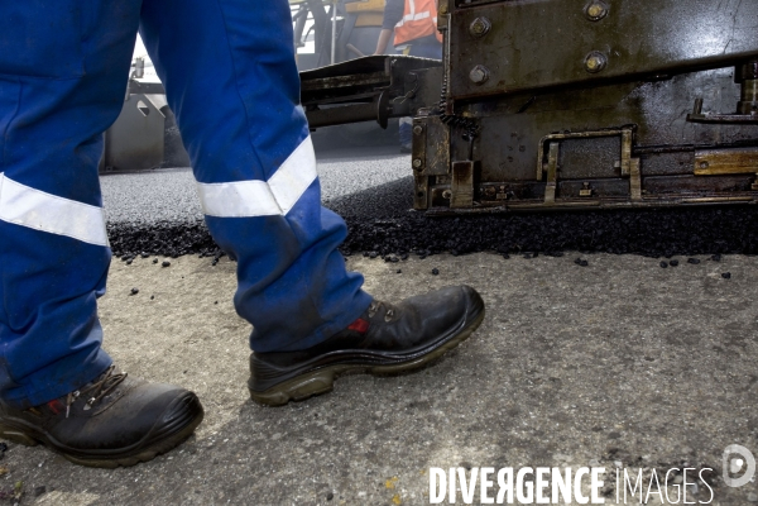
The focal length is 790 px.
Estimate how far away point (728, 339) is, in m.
0.972
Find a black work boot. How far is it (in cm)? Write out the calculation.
Pixel: (372, 344)
Edges: (250, 390), (483, 304)
Span in the image = √((483 - 250)² + (390 - 304)²) = 248 px
Actual span ≈ 30.5 cm
Distance from the camera = focal length × actual span / span in the image = 790 × 30.5 / 248 = 97.2 cm
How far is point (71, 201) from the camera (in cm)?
83.1
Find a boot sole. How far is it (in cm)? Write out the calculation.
Pixel: (335, 371)
Edges: (257, 401), (481, 320)
Span in the image = √((481 - 257)² + (401 - 320)²) = 238 px
Actual span ≈ 28.6 cm
Distance from the camera = focal length × actual span / span in the image = 790 × 28.6 / 238 = 94.9 cm
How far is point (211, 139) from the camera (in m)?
0.869
